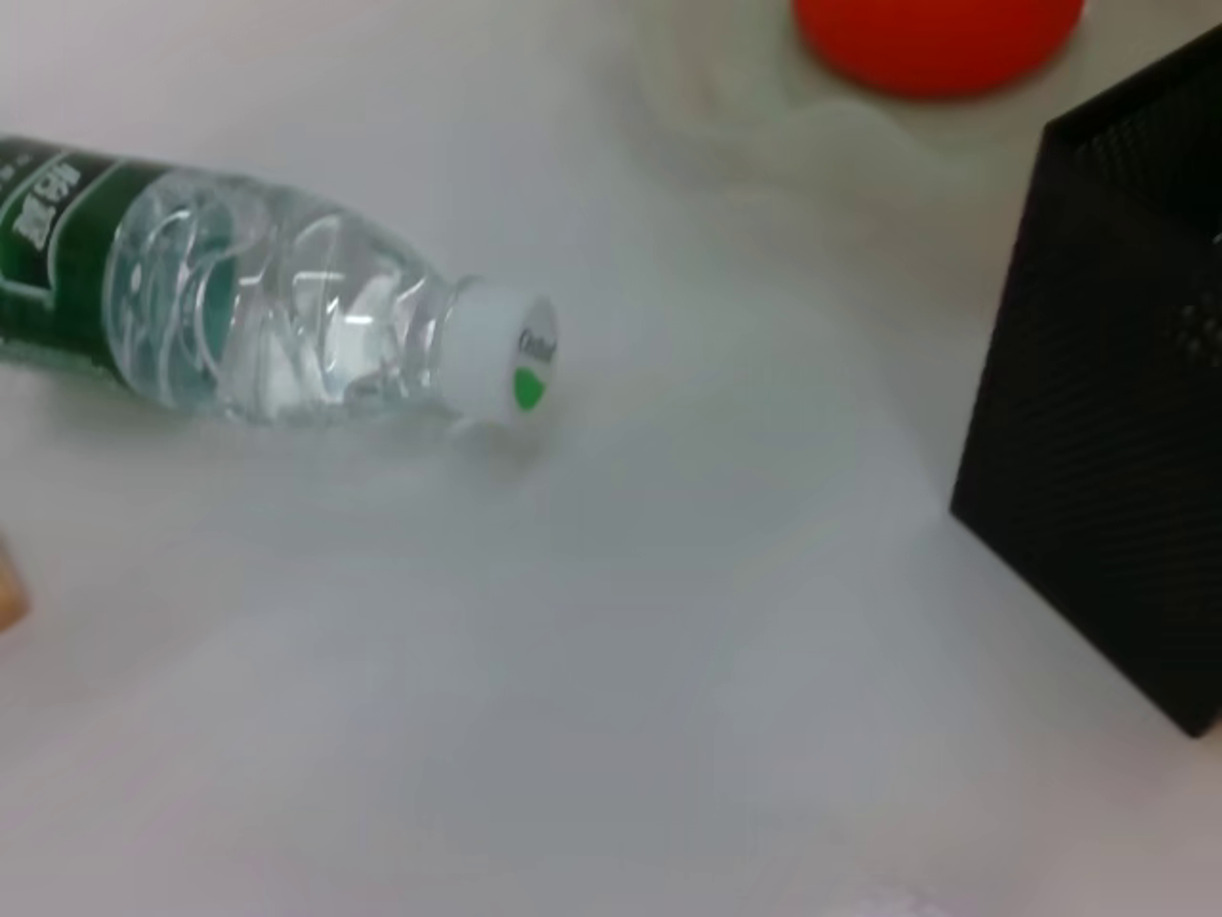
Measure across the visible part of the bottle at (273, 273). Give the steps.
Real span ≈ 5.7 cm
Edge pixels: (249, 420), (288, 189)
Span in the image = √((288 − 249)² + (420 − 189)²) = 234 px
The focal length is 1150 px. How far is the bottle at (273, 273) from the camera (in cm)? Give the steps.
Depth = focal length × real span / span in the image = 1150 × 5.7 / 234 = 28.0 cm
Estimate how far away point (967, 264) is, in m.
0.316
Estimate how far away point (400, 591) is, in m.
0.276
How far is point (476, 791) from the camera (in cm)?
24.6
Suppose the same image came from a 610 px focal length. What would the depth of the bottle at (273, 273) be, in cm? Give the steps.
Depth = focal length × real span / span in the image = 610 × 5.7 / 234 = 14.9 cm
